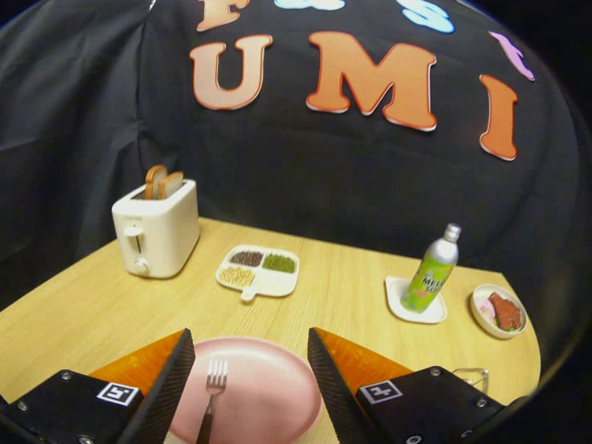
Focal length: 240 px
distance from camera to the pink plate at pixel 253,395? about 8.6 inches
Estimate the camera's range to the fork at pixel 211,410. about 7.2 inches
Check whether the surface at 148,374 lies at a greater depth than the surface at 435,233. no
Distance of the surface at 427,359 from the lens? about 11.5 inches
What's farther from the viewpoint: the surface at 176,257 or the surface at 375,223? the surface at 375,223
How far from the pink plate at pixel 253,395 is the surface at 182,412? about 3.6 inches
Estimate how far from the lens the surface at 155,63 is. about 22.9 inches
